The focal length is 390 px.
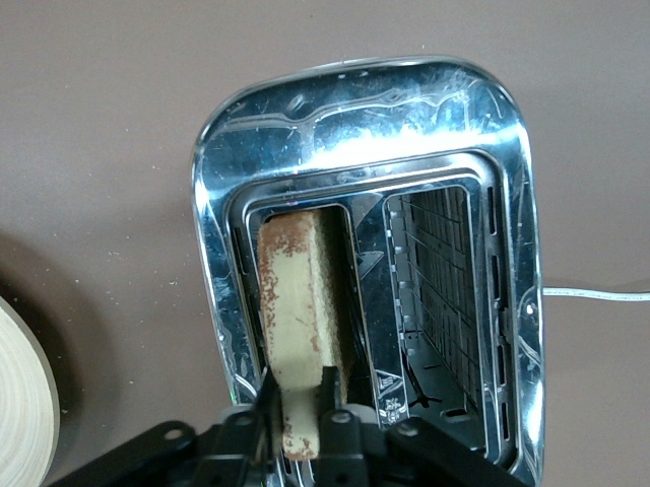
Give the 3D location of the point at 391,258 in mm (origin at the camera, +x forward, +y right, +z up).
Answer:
(170, 28, -6)

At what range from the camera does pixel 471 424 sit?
8.38 inches

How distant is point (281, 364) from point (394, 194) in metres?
0.08

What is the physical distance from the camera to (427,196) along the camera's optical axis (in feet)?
0.82

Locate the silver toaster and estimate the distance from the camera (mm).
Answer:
[355,112], 155 mm

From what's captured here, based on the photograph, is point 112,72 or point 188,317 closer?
point 112,72

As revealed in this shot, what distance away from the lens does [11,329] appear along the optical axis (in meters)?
0.32

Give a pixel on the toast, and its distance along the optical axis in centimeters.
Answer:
[300,294], 15.1 centimeters

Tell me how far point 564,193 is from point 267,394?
32.7 centimetres

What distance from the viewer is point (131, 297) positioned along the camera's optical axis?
1.171ft

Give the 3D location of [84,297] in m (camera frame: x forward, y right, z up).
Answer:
(0.356, -0.222, -0.048)

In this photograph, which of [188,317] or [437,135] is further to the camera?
[188,317]

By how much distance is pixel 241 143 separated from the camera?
15.8 centimetres

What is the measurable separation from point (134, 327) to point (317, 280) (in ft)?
0.92

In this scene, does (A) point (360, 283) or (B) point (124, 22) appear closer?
(A) point (360, 283)

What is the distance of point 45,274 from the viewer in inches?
13.80

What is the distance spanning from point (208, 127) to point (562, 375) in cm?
40.0

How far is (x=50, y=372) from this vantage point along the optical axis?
32.8 centimetres

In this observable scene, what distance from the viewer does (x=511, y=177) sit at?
163mm
